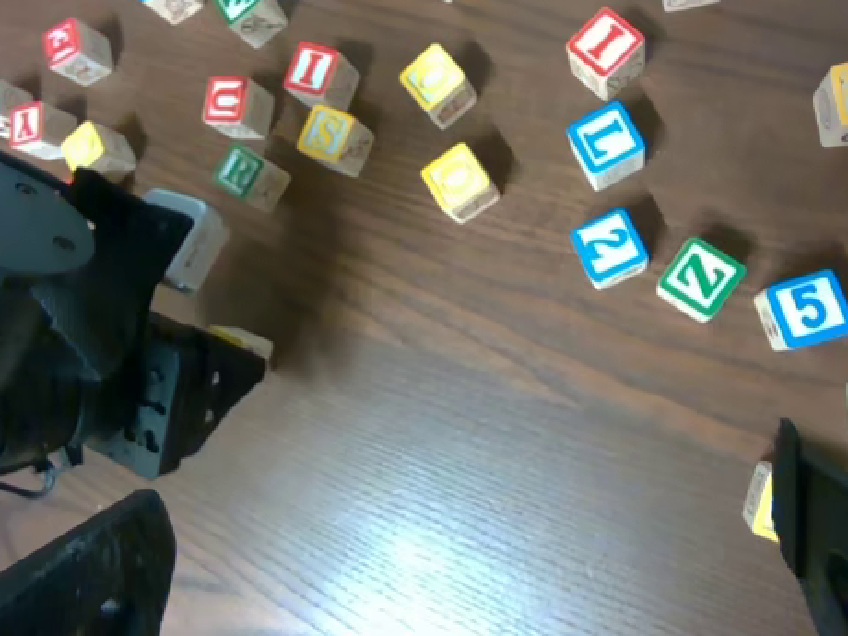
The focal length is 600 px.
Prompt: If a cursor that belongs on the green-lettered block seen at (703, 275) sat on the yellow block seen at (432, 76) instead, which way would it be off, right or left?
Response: left

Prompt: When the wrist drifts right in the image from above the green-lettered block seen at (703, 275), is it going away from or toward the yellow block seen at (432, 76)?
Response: away from

